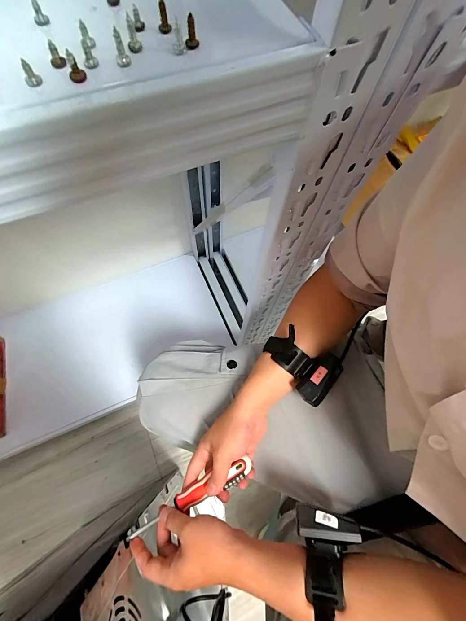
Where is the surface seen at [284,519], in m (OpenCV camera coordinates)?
(0.128, 0.521, 0.703)

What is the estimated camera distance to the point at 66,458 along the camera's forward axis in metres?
0.903

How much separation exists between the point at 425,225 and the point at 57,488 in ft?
3.716

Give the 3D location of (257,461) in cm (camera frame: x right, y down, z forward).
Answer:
(3.7, 22.8, 42.4)

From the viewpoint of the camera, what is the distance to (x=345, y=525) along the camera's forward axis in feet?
1.036

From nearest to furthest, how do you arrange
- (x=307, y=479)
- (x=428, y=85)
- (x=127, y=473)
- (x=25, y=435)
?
(x=428, y=85) → (x=307, y=479) → (x=25, y=435) → (x=127, y=473)

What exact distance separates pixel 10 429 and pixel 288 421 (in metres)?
0.816

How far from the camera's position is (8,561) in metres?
0.798

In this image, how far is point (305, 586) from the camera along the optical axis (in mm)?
281

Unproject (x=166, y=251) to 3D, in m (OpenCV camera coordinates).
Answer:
(-0.231, -0.207, 0.982)

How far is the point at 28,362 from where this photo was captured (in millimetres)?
893

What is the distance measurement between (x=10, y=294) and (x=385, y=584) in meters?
1.073

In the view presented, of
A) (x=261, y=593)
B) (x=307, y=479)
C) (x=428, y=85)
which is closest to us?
(x=428, y=85)

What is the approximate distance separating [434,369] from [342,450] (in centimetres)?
21.8

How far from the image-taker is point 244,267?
108.7 centimetres

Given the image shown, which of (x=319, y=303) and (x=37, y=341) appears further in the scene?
(x=37, y=341)

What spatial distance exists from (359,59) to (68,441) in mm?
1124

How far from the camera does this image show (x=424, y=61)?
0.600 ft

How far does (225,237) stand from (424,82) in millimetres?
860

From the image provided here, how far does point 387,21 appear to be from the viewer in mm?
150

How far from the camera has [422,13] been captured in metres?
0.155

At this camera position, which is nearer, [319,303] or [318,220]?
[318,220]

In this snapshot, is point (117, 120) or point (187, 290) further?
point (187, 290)
